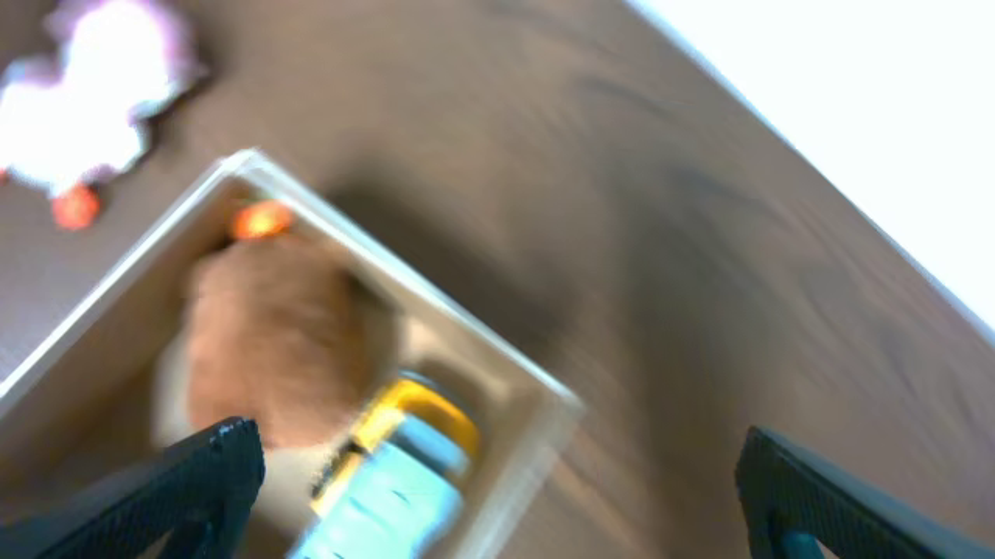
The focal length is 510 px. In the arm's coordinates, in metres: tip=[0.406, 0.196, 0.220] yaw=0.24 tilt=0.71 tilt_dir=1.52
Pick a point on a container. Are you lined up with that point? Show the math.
Container: at (90, 395)
Spot straight below the gripper: (414, 425)
Error right in the image ≈ -0.151 m
Error up in the image ≈ 0.012 m
Image right, in the arm's axes = (cos(yaw), sin(yaw)) = (cos(0.24), sin(0.24)) = (0.971, 0.238)
Image up, in the arm's axes = (-sin(yaw), cos(yaw)) = (-0.238, 0.971)
Move = error right * image right + error up * image up = -0.151 * (0.971, 0.238) + 0.012 * (-0.238, 0.971) = (-0.149, -0.024) m
New position = tip + move = (0.406, 0.196) + (-0.149, -0.024) = (0.257, 0.172) m
Length of the move = sqrt((-0.149)^2 + (-0.024)^2) = 0.151 m
Lined up (within 0.02 m)? 0.151 >= 0.02, so no
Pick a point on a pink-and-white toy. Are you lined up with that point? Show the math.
Pink-and-white toy: at (81, 100)
Spot straight below the gripper: (414, 425)
Error right in the image ≈ -0.183 m
Error up in the image ≈ 0.166 m
Image right, in the arm's axes = (cos(yaw), sin(yaw)) = (cos(0.24), sin(0.24)) = (0.971, 0.238)
Image up, in the arm's axes = (-sin(yaw), cos(yaw)) = (-0.238, 0.971)
Move = error right * image right + error up * image up = -0.183 * (0.971, 0.238) + 0.166 * (-0.238, 0.971) = (-0.217, 0.118) m
New position = tip + move = (0.406, 0.196) + (-0.217, 0.118) = (0.189, 0.314) m
Length of the move = sqrt((-0.217)^2 + 0.118^2) = 0.247 m
Lined up (within 0.02 m)? 0.247 >= 0.02, so no
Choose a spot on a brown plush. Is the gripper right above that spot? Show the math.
Brown plush: at (277, 356)
Spot straight below the gripper: (414, 425)
Error right in the image ≈ -0.062 m
Error up in the image ≈ 0.030 m
Image right, in the arm's axes = (cos(yaw), sin(yaw)) = (cos(0.24), sin(0.24)) = (0.971, 0.238)
Image up, in the arm's axes = (-sin(yaw), cos(yaw)) = (-0.238, 0.971)
Move = error right * image right + error up * image up = -0.062 * (0.971, 0.238) + 0.030 * (-0.238, 0.971) = (-0.067, 0.014) m
New position = tip + move = (0.406, 0.196) + (-0.067, 0.014) = (0.339, 0.210) m
Length of the move = sqrt((-0.067)^2 + 0.014^2) = 0.068 m
Lined up (within 0.02 m)? 0.068 >= 0.02, so no
